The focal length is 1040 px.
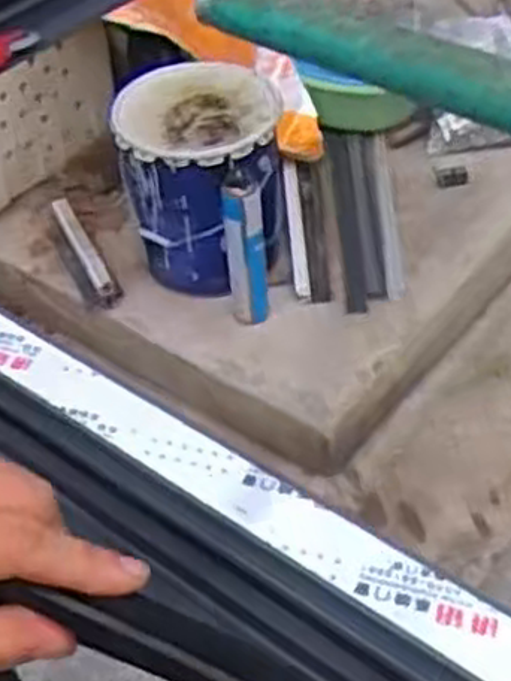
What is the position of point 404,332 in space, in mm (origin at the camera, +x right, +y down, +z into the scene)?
(267, -15, 1861)

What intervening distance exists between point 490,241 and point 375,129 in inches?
14.72

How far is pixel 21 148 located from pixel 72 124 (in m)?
0.199

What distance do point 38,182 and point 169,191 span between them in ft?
1.650

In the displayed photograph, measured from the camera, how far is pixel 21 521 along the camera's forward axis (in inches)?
13.49

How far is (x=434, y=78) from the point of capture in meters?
0.783

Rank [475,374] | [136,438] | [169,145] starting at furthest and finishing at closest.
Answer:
[475,374], [169,145], [136,438]

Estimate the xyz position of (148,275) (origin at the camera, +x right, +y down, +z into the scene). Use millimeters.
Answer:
(-211, -129, 2046)

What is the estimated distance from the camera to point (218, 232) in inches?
70.29

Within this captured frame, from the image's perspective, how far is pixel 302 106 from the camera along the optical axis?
208.7cm

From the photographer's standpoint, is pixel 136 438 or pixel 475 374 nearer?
pixel 136 438

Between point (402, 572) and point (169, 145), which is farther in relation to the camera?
point (169, 145)

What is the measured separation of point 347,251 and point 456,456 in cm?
44.3

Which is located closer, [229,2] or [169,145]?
[229,2]

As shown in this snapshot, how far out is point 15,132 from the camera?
2.048m

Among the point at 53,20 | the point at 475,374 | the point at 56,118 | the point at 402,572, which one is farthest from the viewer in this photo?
the point at 56,118

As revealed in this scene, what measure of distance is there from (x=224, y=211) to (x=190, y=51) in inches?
14.78

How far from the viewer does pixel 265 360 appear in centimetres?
187.8

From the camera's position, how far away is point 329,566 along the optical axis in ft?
1.156

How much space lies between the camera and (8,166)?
204.1cm

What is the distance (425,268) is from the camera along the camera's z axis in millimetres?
2053

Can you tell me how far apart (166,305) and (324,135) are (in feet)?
1.660

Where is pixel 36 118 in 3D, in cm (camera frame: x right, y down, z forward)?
(-44.4, -45.1, 209.1)
